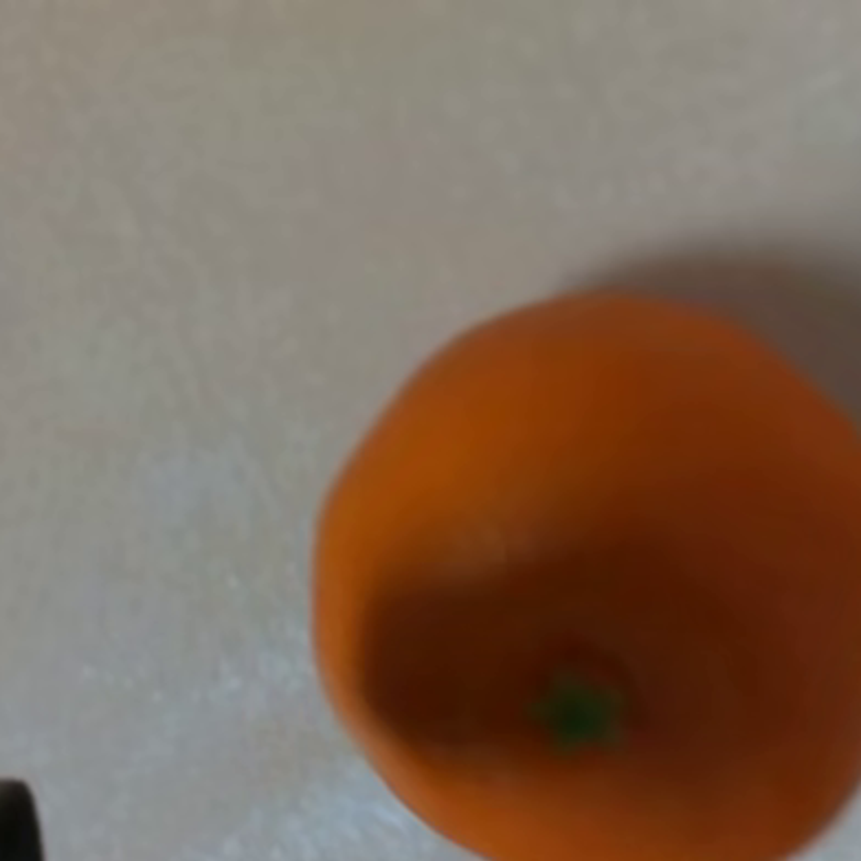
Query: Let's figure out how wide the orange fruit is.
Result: 2.7 inches
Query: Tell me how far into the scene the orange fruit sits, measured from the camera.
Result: 5.4 inches
